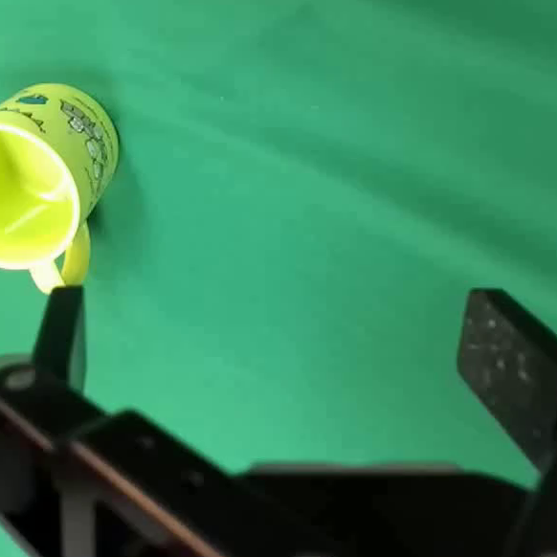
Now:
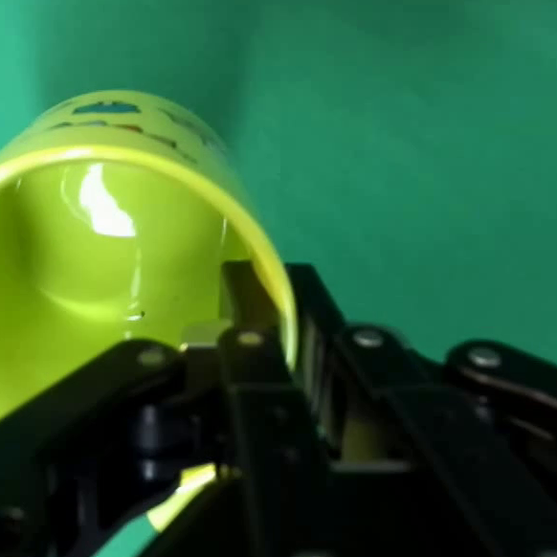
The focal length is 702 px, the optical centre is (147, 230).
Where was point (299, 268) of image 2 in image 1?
on the gripper
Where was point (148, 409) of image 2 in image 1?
on the gripper
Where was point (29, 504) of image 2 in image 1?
on the gripper
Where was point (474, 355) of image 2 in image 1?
on the gripper
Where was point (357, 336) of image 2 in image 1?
on the gripper
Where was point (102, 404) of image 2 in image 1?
on the gripper
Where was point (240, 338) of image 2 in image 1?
on the gripper
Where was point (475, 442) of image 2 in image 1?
on the gripper
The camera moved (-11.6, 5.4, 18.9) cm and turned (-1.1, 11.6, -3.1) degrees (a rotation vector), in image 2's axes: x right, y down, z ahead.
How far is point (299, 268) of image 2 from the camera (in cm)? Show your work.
Match in image 1: it moves with the camera, so can't triangulate
Depth by eye: about 16.1 cm
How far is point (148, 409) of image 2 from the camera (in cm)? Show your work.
Match in image 1: it moves with the camera, so can't triangulate
Depth by eye: about 11.4 cm
